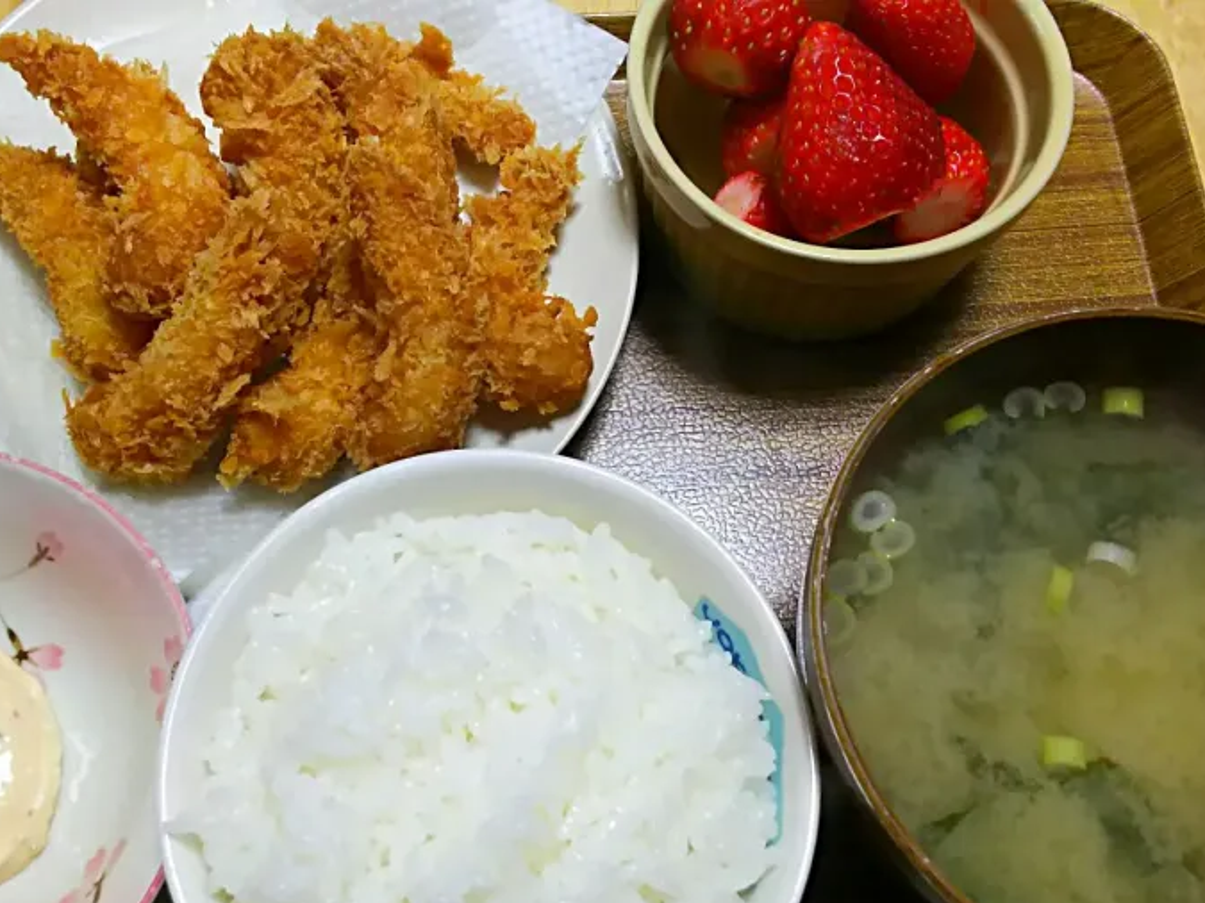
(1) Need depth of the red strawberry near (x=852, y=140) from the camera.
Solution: 26.2 centimeters
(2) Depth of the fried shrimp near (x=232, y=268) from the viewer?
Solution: 28.4 centimeters
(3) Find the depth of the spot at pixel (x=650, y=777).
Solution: 23.7 centimeters
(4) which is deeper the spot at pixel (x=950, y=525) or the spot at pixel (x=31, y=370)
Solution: The spot at pixel (x=31, y=370)
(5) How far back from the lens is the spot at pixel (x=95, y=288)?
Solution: 30.1 centimeters
